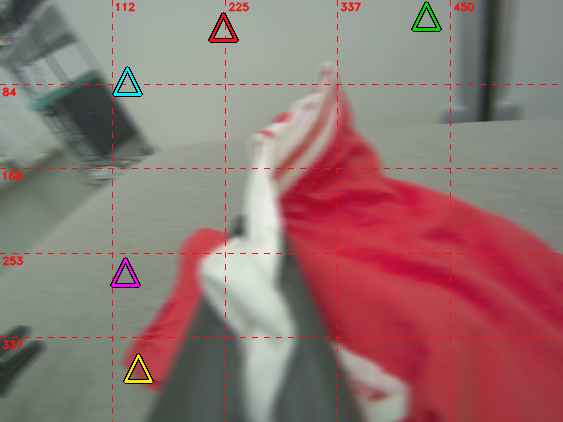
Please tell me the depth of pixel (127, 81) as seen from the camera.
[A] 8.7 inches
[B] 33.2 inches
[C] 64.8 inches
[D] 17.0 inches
[B] 33.2 inches
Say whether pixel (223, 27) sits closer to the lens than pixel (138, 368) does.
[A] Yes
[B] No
[B] No
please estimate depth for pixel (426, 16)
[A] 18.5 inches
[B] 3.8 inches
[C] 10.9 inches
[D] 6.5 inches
[A] 18.5 inches
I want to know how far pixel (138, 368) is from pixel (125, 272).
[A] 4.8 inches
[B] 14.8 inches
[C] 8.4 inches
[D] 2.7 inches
[A] 4.8 inches
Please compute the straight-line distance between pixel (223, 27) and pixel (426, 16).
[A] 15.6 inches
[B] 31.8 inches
[A] 15.6 inches
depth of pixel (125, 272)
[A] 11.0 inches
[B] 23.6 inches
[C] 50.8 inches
[A] 11.0 inches
